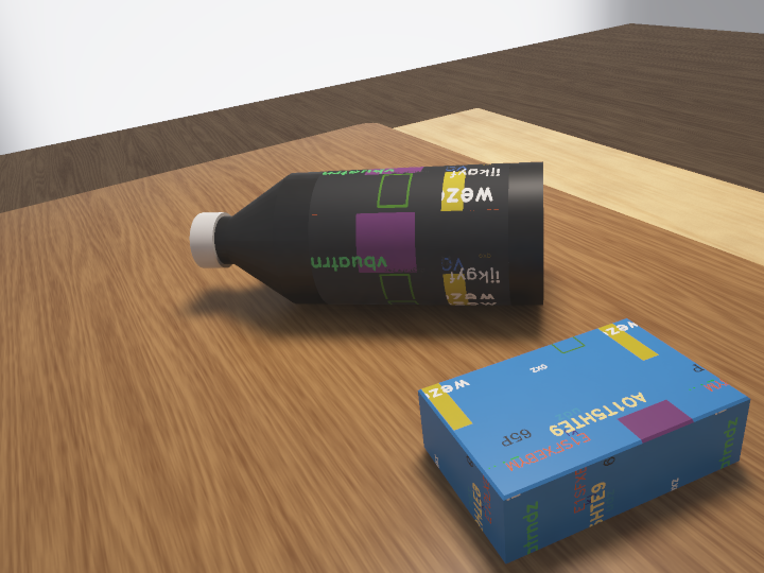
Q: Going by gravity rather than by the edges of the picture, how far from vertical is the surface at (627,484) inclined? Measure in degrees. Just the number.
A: 0
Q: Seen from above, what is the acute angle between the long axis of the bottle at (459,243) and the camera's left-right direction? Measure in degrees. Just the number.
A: 12
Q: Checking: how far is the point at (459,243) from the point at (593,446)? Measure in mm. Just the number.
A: 120
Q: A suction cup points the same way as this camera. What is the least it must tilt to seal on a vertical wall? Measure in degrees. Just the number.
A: 28
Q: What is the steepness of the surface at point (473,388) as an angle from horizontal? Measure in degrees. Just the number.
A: 0
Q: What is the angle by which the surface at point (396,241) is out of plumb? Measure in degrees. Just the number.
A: 20
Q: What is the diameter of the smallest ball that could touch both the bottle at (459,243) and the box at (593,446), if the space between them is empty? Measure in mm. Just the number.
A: 43
